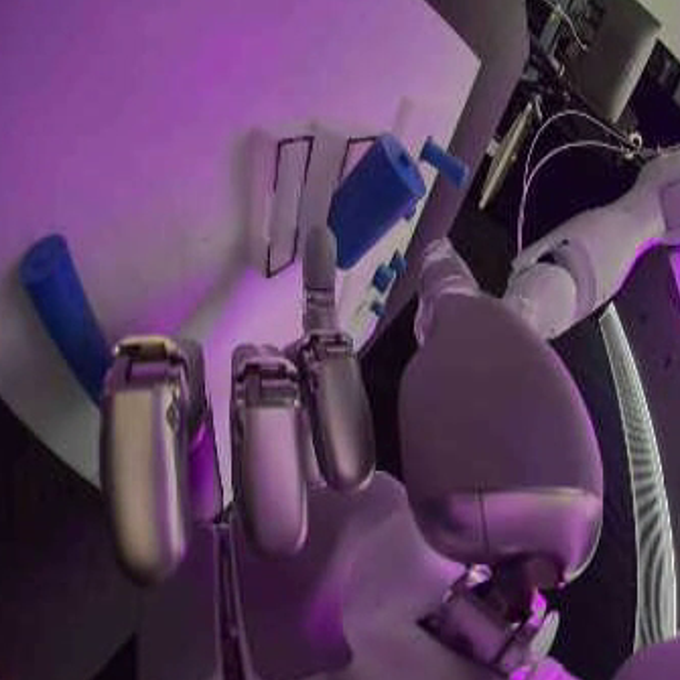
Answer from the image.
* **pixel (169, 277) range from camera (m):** 0.093
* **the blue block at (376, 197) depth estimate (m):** 0.118
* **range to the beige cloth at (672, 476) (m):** No beige cloth visible
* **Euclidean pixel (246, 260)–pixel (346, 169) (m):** 0.060
